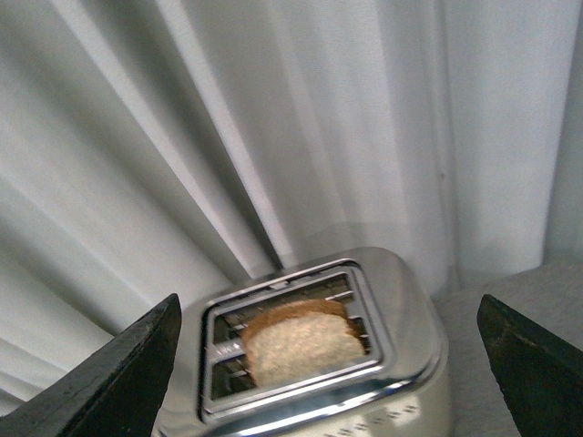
I want to know how far the bread at (296, 350) is from the camera. (in cm)
29.5
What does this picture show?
A slice of bread sits in a shiny silver toaster in front of a pale curtain, with two dark gripper fingers at the edges of the view.
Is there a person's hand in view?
No, there isn't.
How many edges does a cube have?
A cube has twelve edges.
Give me the range from the camera to the toaster at (402, 319). (in cm)
29.5
